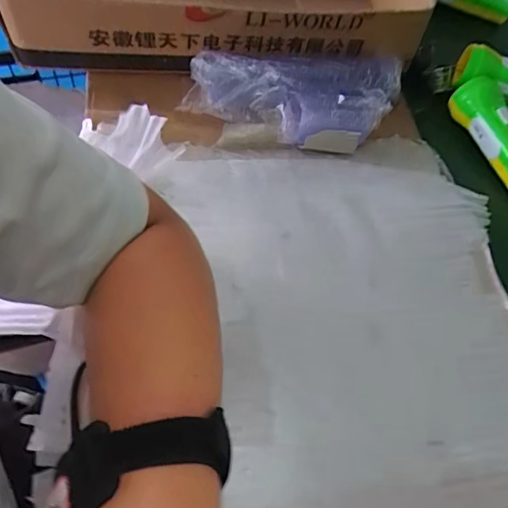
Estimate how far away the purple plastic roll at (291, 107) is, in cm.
45.8
